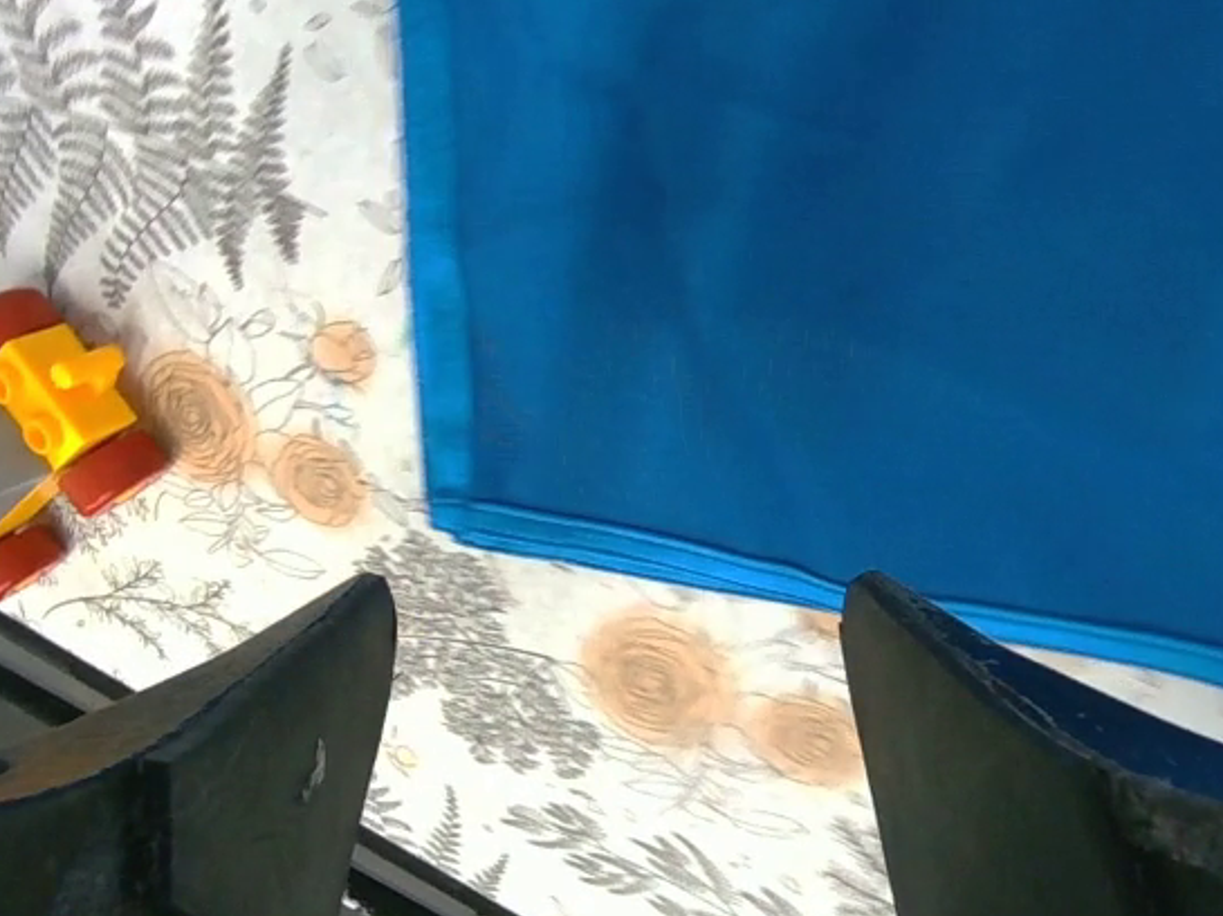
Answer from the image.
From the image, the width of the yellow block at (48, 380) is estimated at 1.3 inches.
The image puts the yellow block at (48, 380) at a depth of 9.8 inches.
